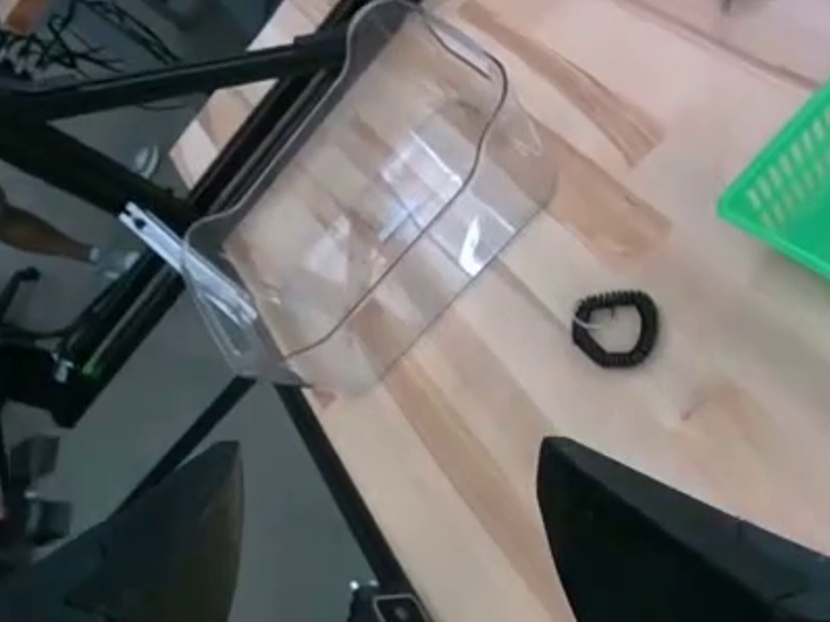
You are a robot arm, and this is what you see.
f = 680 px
Prompt: Is the 0.02 metres finger gap wide enough to fit the black spring keychain? Answer in JSON.
Response: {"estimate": false}

Prompt: Without touching the camera, which way should the black spring keychain be moved sideways so that it's centred horizontally in the frame? Answer in JSON.
Response: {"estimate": "left"}

